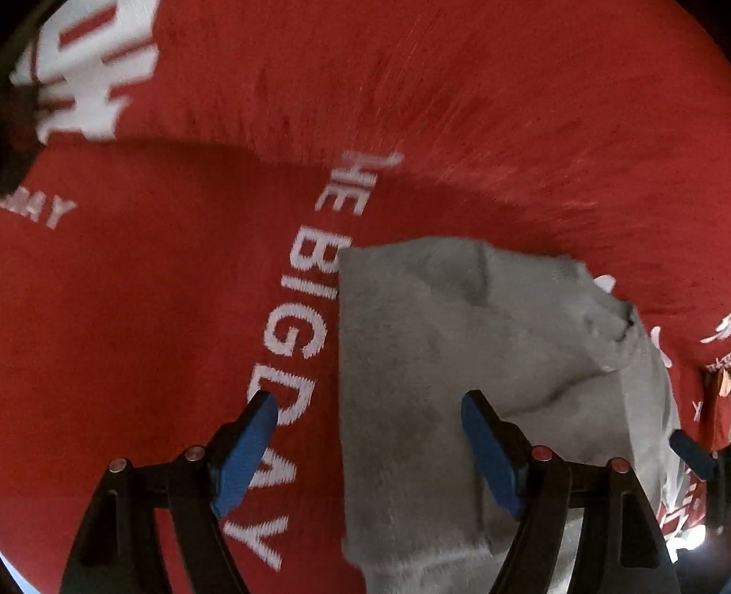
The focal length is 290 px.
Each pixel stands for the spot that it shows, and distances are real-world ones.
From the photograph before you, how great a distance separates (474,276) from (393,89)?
0.396 ft

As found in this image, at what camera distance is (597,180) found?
0.132 meters

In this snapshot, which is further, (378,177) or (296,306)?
(378,177)

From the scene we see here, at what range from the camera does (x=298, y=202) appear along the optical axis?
0.191m

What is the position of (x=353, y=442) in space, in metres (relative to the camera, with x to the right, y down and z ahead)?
(-0.005, 0.064, 0.119)

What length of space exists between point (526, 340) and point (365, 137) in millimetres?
157

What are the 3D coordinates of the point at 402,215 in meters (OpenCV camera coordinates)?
(0.026, -0.058, 0.200)

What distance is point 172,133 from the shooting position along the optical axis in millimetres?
143

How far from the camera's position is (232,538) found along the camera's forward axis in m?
0.103

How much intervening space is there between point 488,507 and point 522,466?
0.069 meters

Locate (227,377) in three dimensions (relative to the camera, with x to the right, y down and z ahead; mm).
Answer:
(-74, 42, 141)

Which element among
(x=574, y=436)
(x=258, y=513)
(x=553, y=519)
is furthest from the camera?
(x=574, y=436)

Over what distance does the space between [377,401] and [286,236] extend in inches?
4.51

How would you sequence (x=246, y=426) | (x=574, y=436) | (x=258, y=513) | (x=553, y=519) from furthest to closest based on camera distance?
(x=574, y=436)
(x=258, y=513)
(x=246, y=426)
(x=553, y=519)

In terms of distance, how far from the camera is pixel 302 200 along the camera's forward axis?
19.2 cm

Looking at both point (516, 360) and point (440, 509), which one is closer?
point (440, 509)

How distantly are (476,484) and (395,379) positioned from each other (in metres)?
0.067

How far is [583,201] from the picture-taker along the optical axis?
0.502 feet

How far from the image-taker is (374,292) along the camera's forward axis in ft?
0.499

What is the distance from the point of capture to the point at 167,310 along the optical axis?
5.57 inches

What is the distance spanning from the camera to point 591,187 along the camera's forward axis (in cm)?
13.9

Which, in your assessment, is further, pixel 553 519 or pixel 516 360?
pixel 516 360

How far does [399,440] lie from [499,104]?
17.1cm
